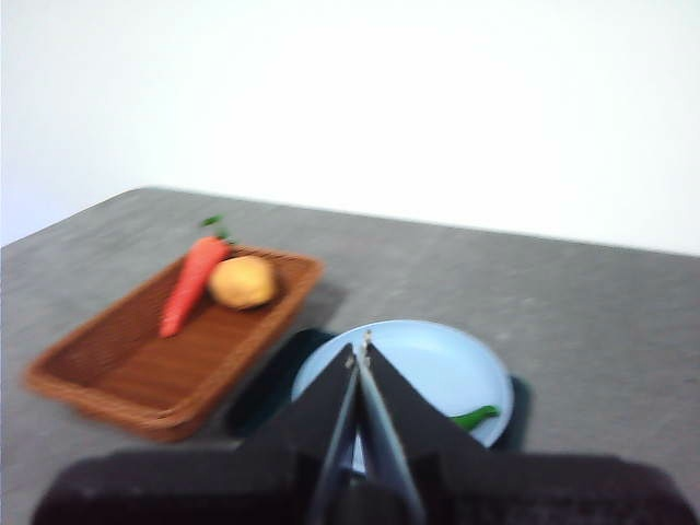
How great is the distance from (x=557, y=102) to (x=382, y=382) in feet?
2.184

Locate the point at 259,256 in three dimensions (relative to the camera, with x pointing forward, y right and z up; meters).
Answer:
(0.634, -0.127, 0.006)

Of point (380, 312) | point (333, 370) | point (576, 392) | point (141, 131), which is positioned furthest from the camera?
point (141, 131)

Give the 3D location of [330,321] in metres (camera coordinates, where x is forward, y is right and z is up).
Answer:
(0.606, -0.034, -0.074)

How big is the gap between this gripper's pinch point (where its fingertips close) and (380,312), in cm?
49.6

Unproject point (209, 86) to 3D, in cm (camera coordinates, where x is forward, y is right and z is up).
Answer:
(87.5, -26.4, 30.8)

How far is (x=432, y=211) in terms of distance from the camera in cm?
82.4

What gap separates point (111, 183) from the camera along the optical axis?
108.2 cm

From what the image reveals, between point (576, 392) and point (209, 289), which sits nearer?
point (576, 392)

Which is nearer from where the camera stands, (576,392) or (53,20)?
(576,392)

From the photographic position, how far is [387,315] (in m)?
0.612

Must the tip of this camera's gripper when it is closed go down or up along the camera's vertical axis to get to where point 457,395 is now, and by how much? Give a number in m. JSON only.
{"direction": "down", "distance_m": 0.100}

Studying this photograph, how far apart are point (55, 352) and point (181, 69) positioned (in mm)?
589

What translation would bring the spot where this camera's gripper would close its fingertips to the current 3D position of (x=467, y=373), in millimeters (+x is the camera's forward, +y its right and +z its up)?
(369, 107, -83)

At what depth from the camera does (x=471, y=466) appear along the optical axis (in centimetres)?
5.6

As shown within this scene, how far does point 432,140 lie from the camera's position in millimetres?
763

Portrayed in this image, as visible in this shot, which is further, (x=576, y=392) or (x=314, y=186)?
(x=314, y=186)

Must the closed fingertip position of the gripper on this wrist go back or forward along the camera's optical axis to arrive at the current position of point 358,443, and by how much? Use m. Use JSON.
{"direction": "forward", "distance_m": 0.190}

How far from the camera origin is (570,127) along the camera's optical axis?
0.676 metres

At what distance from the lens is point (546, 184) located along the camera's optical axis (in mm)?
727

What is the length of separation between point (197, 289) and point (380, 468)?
0.536 metres

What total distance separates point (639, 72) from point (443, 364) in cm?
44.1

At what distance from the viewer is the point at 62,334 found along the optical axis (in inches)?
24.00

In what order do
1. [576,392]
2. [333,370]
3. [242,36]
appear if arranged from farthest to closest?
[242,36], [576,392], [333,370]

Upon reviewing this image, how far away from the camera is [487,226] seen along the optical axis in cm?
79.8

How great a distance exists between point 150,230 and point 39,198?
0.516 meters

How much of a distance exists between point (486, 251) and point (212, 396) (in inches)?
18.25
